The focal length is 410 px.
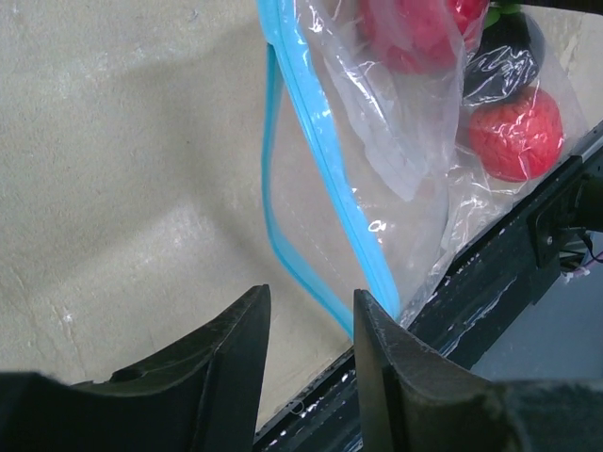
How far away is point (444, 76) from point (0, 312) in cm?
27.9

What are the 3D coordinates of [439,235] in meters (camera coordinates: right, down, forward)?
(0.117, 0.008, 0.336)

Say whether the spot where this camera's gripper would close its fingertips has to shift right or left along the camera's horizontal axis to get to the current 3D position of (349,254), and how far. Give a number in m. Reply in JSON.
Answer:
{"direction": "right", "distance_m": 0.030}

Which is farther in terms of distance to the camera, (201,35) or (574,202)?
(574,202)

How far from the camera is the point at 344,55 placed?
0.802 feet

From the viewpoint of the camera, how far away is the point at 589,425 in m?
0.029

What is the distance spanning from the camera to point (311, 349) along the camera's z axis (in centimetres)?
28.5

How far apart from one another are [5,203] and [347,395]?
24.9cm

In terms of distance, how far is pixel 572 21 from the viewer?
395mm

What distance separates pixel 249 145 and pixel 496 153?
18.1 cm

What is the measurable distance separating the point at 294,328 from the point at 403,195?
0.410 feet

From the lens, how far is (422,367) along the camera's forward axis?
7.5 centimetres

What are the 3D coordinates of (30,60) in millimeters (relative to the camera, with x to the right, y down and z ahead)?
(-108, -66, 171)

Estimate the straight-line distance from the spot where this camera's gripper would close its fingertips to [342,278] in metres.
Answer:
0.140

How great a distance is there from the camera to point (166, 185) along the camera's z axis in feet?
0.686

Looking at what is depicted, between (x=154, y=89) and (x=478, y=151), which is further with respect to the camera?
(x=478, y=151)

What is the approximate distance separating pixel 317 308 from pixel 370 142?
0.389 ft

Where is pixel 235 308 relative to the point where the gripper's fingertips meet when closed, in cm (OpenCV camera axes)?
(-2.3, -0.1, -3.0)

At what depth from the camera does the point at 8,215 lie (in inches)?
6.96

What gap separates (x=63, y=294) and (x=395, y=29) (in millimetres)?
230

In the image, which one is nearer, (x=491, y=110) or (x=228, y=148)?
(x=228, y=148)

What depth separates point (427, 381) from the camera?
66 mm

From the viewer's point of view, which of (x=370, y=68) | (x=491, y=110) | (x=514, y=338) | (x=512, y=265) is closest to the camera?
(x=370, y=68)

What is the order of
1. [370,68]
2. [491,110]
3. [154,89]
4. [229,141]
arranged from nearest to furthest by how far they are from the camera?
[154,89], [229,141], [370,68], [491,110]

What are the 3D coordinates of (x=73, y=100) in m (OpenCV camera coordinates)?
(-0.097, -0.054, 0.181)

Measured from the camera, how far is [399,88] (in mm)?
271

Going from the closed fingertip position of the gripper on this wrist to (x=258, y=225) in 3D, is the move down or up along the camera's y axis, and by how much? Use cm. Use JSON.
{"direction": "up", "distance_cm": 2.5}
